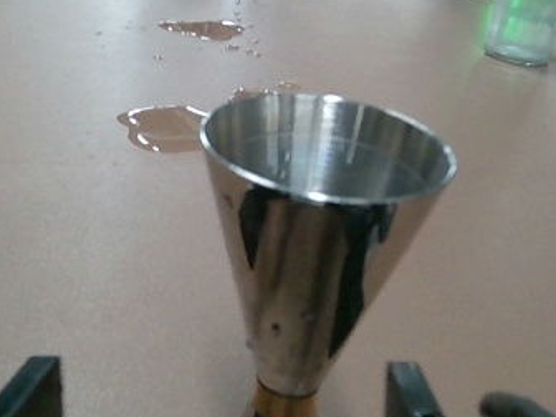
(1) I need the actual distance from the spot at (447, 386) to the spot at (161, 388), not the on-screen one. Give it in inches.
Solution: Straight line: 4.0 in.
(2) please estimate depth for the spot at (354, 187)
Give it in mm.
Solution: Somewhere near 134 mm.
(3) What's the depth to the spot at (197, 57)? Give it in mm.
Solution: Depth: 563 mm.
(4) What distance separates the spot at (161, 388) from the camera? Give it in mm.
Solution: About 219 mm.
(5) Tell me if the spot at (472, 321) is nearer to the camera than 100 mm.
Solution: no
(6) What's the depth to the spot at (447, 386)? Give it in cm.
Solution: It's roughly 23.8 cm from the lens.
